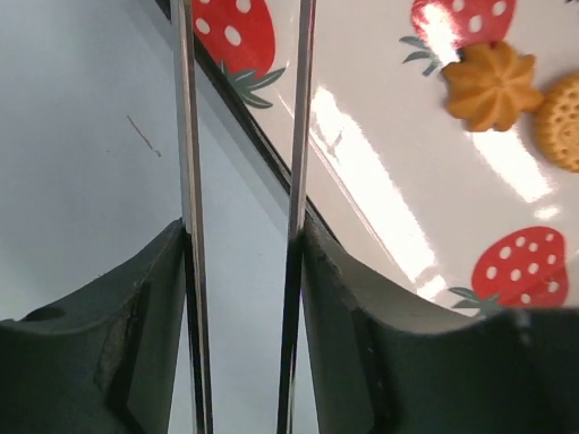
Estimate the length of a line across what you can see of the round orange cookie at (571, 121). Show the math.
Physical span: about 4.4 cm
Edge pixels: (571, 75), (571, 171)
Apparent span = 171 - 75 = 96 px
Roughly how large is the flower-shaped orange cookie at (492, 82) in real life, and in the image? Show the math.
Physical span: about 4.0 cm
Edge pixels: (489, 44), (497, 129)
Apparent span = sqrt((497 - 489)^2 + (129 - 44)^2) = 85 px
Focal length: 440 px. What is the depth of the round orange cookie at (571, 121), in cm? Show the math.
Depth = focal length * physical span / apparent span = 440 * 4.4 / 96 = 20.2 cm
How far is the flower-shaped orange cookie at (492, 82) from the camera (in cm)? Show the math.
Depth = focal length * physical span / apparent span = 440 * 4.0 / 85 = 20.7 cm
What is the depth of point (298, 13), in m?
0.203
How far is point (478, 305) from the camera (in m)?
0.228
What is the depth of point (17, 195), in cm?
22.1
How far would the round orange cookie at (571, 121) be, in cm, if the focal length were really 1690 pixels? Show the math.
Depth = focal length * physical span / apparent span = 1690 * 4.4 / 96 = 77.5 cm
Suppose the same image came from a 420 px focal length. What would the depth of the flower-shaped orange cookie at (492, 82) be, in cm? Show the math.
Depth = focal length * physical span / apparent span = 420 * 4.0 / 85 = 19.8 cm
